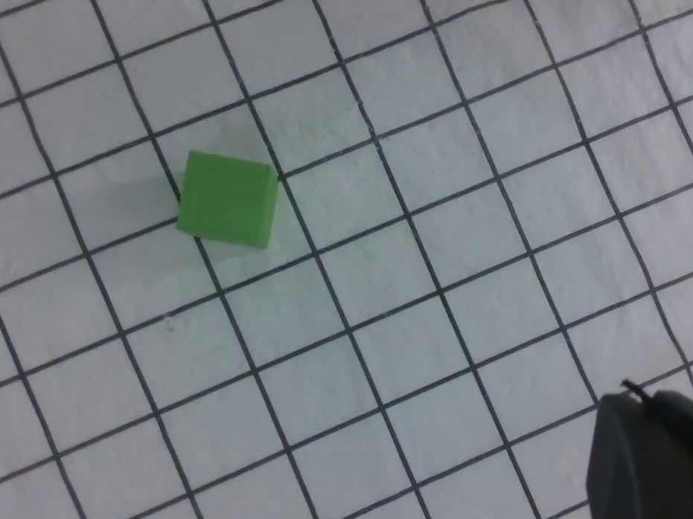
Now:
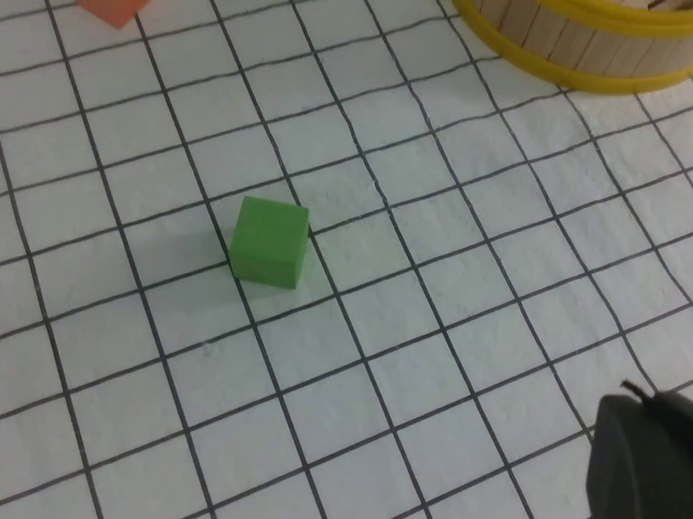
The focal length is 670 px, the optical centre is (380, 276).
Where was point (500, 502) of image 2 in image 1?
[497, 481]
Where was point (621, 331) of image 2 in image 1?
[651, 289]
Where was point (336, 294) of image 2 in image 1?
[315, 253]
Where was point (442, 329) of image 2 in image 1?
[439, 291]
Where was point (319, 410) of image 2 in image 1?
[300, 388]
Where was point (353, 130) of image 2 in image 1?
[329, 28]
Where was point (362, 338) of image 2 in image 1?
[346, 305]
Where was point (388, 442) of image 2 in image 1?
[376, 422]
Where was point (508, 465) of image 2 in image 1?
[507, 444]
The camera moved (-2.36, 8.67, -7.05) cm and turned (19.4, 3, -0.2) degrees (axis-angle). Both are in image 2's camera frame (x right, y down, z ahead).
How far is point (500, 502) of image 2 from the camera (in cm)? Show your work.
Match in image 1: (497, 481)
Lens distortion: small
Corrected for the turn = (497, 481) rotated by (-19.4, -3, 0.2) degrees = (478, 767)
Shift in y = 767 - 502 = 265 px
Pixels from centre = 767 - 276 = 491 px
Depth = (focal length * move down - pixels from centre * move ahead) / shift = (670 * 8.67 - 491 * (-7.05)) / 265 = (5808.9 - (-3461.55)) / 265 = 9270.45 / 265 = 35.0 cm
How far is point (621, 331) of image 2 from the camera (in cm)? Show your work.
Match in image 1: (651, 289)
Lens distortion: small
Corrected for the turn = (651, 289) rotated by (-19.4, -3, 0.2) degrees = (627, 525)
Shift in y = 525 - 331 = 194 px
Pixels from centre = 525 - 276 = 249 px
Depth = (focal length * move down - pixels from centre * move ahead) / shift = (670 * 8.67 - 249 * (-7.05)) / 194 = (5808.9 - (-1755.45)) / 194 = 7564.35 / 194 = 39.0 cm
